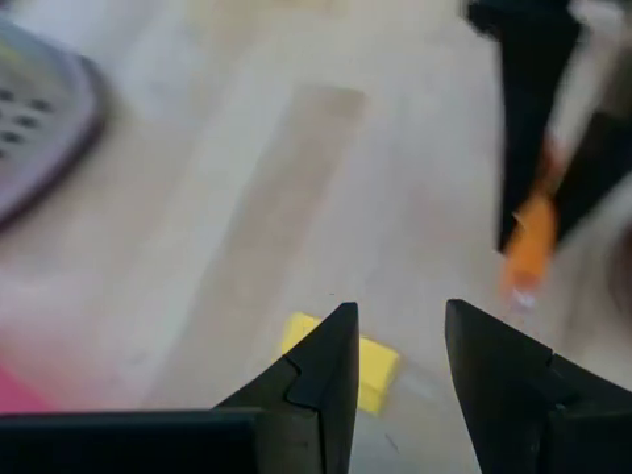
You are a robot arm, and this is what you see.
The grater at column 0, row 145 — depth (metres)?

roughly 0.268 m

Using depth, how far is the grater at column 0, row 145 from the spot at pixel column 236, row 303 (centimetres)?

roughly 16.9 cm

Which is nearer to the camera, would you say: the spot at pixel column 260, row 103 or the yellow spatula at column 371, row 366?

the yellow spatula at column 371, row 366

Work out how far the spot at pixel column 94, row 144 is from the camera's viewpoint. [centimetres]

roughly 31.1 cm

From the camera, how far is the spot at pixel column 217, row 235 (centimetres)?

roughly 25.8 cm

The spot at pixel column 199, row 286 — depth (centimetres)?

roughly 25.1 cm

